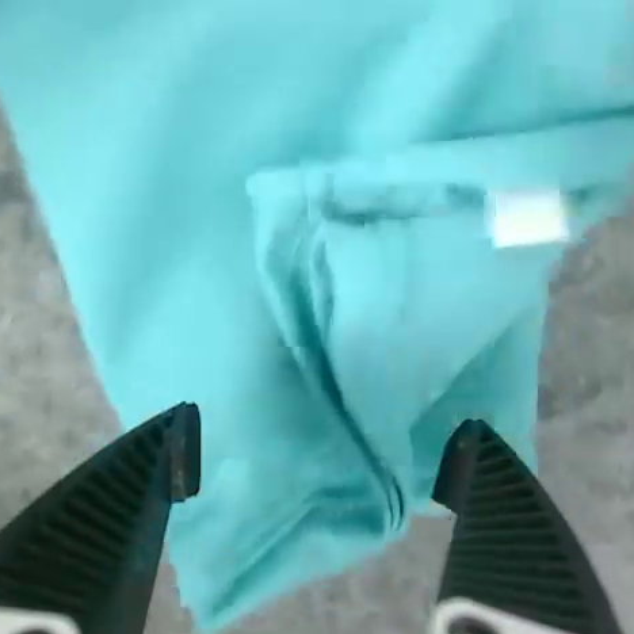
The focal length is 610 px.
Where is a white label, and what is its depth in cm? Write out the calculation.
Position in the image: (526, 217)
Edge pixels: (526, 192), (528, 246)
Span in the image = √((528 − 526)² + (246 − 192)²) = 54 px
Real span ≈ 1.4 cm
Depth = focal length × real span ÷ span in the image = 610 × 1.4 ÷ 54 = 15.8 cm
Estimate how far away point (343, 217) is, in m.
0.154
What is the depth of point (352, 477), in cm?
18.3
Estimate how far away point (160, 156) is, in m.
0.161
